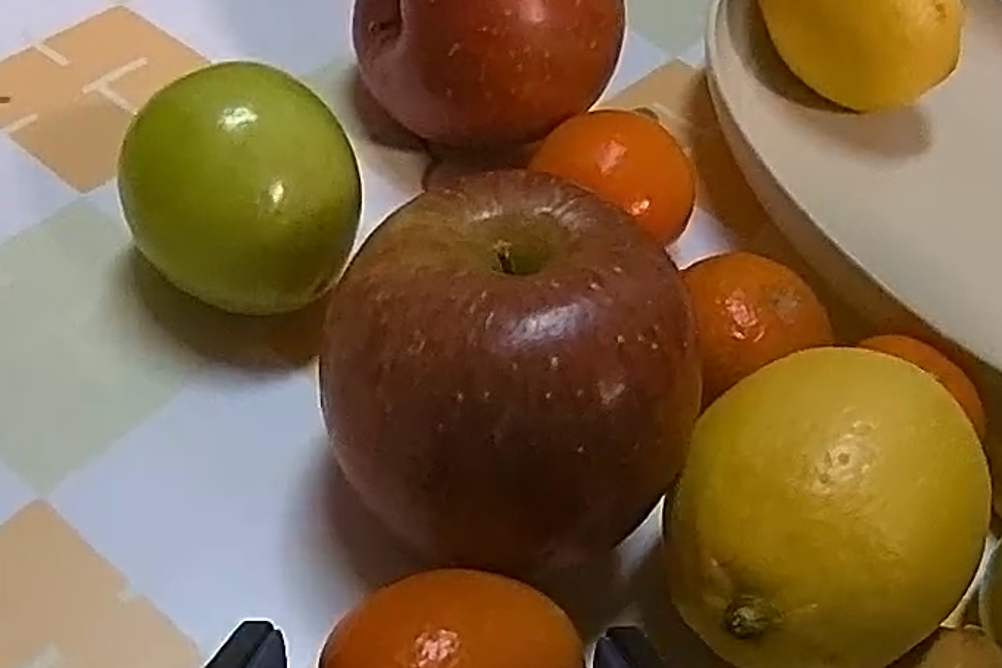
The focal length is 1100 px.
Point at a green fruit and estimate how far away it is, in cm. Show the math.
Pixel: (239, 168)
Edge pixels: (239, 62), (239, 312)
Apparent span = 312 − 62 = 250 px
Physical span ≈ 4.8 cm
Depth = focal length × physical span / apparent span = 1100 × 4.8 / 250 = 21.1 cm
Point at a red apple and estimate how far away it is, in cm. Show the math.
Pixel: (509, 368)
Edge pixels: (363, 246), (655, 502)
Apparent span = √((655 − 363)² + (502 − 246)²) = 388 px
Physical span ≈ 6.0 cm
Depth = focal length × physical span / apparent span = 1100 × 6.0 / 388 = 17.0 cm
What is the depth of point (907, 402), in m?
0.17
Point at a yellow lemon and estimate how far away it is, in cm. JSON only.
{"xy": [827, 508], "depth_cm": 15.7}
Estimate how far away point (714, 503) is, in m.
0.16
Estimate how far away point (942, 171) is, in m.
0.30
